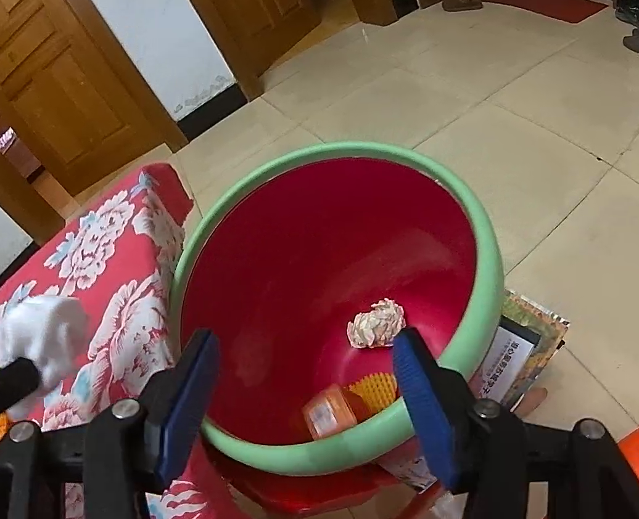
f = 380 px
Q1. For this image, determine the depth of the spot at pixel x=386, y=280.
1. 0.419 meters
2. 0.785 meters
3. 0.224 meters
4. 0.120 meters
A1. 1

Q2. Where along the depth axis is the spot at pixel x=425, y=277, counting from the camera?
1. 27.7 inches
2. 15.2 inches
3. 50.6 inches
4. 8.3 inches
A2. 2

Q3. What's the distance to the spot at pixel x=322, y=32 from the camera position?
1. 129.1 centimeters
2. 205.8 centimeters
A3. 2

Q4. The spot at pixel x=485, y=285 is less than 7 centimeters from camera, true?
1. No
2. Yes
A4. 1

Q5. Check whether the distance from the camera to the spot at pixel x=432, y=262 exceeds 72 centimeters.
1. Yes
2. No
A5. 2

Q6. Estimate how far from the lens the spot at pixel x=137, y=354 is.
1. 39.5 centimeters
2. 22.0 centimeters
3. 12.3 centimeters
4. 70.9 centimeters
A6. 2

